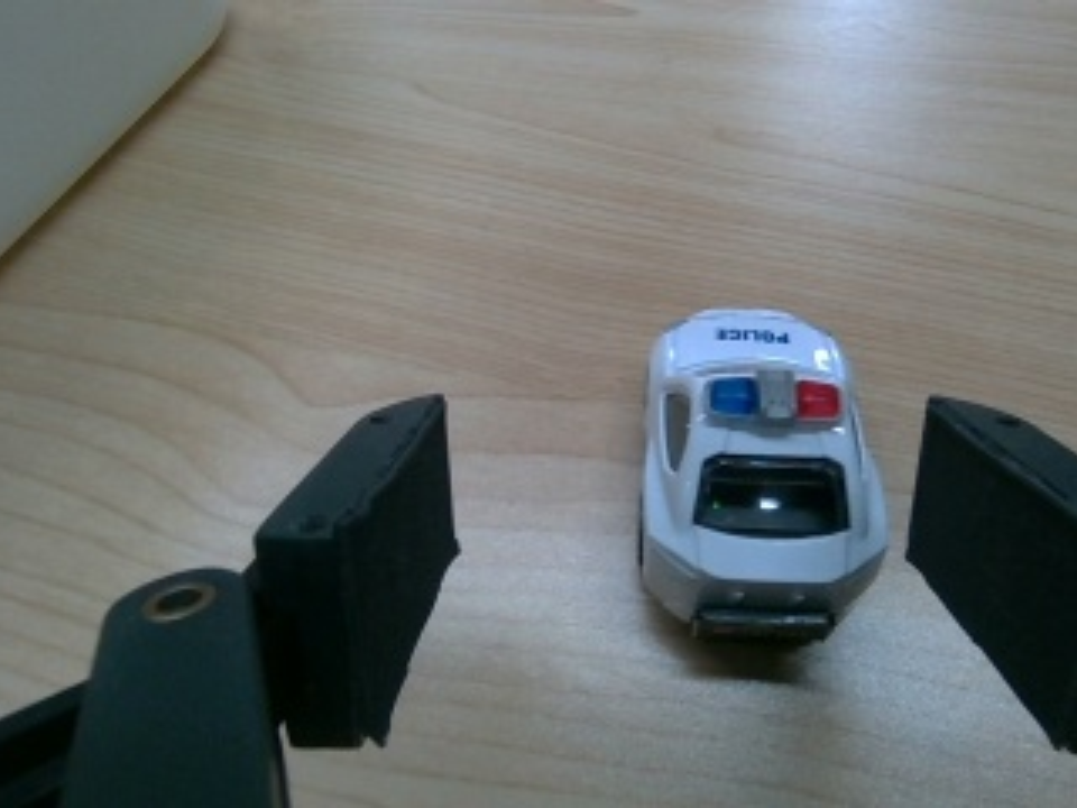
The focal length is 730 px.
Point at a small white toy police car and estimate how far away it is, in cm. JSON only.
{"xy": [762, 476], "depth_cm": 11.5}
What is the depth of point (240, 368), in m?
0.165
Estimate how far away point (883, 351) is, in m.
0.165
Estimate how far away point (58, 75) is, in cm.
17.8
